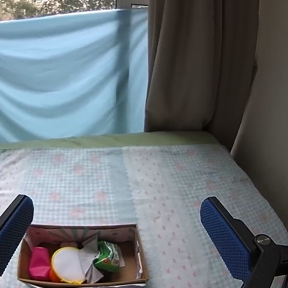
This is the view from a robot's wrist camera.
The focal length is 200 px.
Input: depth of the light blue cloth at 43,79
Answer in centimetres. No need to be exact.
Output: approximately 96 centimetres
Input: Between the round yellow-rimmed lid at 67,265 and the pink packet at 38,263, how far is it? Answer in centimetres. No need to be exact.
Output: approximately 8 centimetres
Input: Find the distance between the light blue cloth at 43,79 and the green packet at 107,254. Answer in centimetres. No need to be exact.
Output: approximately 94 centimetres
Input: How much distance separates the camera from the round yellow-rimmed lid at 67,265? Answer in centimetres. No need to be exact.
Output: approximately 42 centimetres
